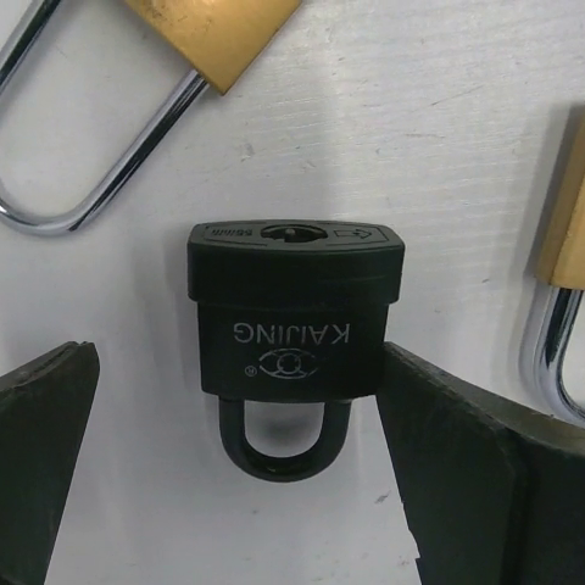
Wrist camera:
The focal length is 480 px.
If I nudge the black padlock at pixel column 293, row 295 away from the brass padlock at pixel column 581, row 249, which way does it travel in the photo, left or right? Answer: left
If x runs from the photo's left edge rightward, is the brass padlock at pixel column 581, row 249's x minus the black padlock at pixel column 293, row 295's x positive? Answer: yes
